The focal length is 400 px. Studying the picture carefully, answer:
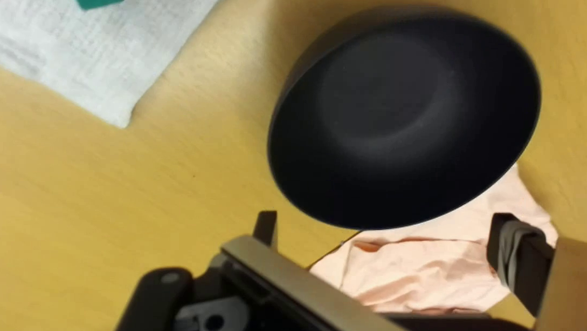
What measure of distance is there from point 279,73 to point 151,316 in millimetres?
220

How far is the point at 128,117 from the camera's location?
299mm

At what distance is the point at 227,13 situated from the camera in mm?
256

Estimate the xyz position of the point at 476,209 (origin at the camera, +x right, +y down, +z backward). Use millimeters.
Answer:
(177, 42, -374)

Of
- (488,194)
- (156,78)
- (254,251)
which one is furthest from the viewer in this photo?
(488,194)

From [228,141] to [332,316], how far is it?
25.0cm

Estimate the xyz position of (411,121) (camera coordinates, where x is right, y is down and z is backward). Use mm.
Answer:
(92, -34, -307)

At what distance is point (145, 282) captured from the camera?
0.101 m

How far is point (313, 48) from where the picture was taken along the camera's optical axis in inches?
9.70

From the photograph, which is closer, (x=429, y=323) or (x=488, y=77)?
(x=429, y=323)

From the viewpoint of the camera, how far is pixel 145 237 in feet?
1.268

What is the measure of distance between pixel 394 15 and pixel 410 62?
6.5 centimetres

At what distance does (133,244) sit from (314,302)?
0.348 metres

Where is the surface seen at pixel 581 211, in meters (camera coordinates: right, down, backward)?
(0.301, 0.048, -0.400)

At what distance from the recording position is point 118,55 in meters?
0.269

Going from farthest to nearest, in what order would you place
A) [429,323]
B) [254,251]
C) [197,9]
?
[197,9], [254,251], [429,323]

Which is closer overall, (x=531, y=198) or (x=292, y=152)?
(x=292, y=152)

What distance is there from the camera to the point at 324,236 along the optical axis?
0.404 meters

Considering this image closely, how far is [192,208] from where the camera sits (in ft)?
1.196

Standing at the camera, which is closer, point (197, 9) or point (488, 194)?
point (197, 9)

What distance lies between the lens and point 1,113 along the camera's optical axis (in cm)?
29.5

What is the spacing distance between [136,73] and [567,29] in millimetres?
304

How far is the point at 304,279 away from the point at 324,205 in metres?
0.204
